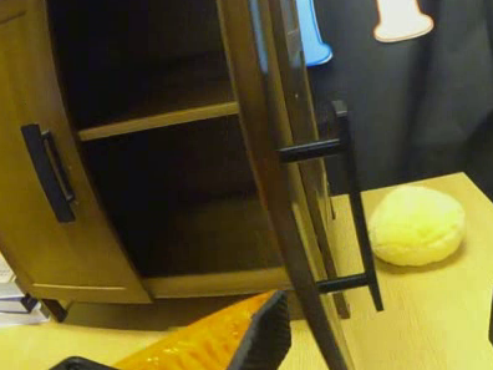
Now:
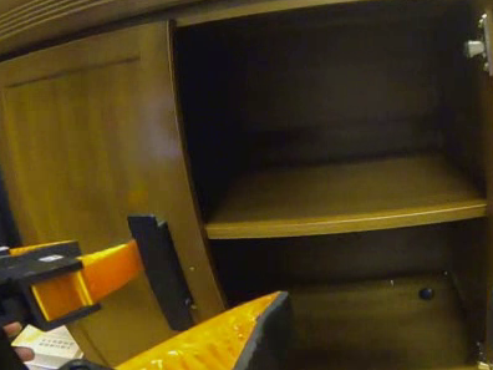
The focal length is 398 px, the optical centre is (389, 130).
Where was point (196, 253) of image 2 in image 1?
[71, 154]
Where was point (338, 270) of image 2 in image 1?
[219, 186]
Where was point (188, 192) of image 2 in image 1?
[62, 107]
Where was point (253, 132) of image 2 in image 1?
[136, 66]
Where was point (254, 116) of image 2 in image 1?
[136, 52]
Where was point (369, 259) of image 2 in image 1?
[244, 175]
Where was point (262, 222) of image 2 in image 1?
[110, 124]
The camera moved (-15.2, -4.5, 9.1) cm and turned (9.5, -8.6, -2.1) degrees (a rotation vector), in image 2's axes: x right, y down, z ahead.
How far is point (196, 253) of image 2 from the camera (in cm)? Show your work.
Match in image 1: (71, 154)
Lens distortion: too large to triangulate
Depth ≈ 32.2 cm
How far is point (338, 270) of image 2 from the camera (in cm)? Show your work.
Match in image 1: (219, 186)
Lens distortion: too large to triangulate
Depth ≈ 70.5 cm
